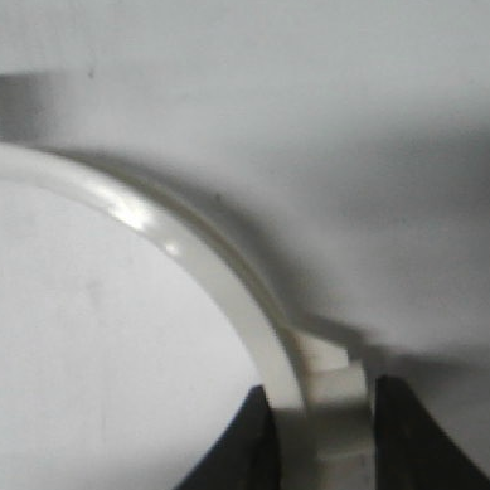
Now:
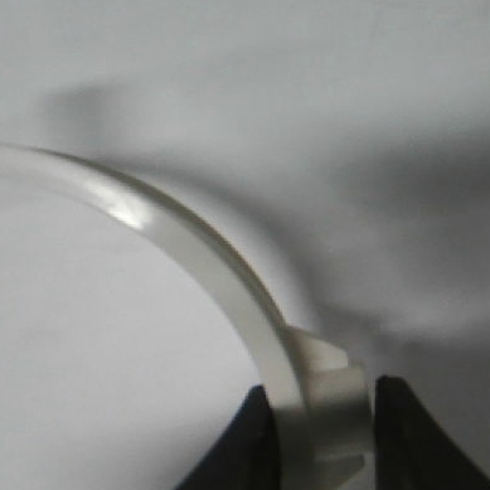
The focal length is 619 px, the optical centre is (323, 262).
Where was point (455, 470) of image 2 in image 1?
on the gripper
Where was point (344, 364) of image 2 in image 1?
moved
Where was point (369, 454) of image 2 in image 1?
on the gripper
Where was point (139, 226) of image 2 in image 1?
moved
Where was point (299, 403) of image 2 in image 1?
moved
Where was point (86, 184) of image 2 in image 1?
moved
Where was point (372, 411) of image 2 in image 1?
on the gripper
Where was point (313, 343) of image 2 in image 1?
moved
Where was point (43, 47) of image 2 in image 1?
out of view
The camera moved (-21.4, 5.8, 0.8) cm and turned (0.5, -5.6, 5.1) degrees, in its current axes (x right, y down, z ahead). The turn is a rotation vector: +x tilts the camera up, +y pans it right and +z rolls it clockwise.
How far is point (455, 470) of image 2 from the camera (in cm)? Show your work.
In image 1: it moves with the camera, so can't triangulate
Depth: about 8.2 cm
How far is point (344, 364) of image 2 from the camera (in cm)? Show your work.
In image 1: it moved, so can't triangulate
Depth: about 11.0 cm
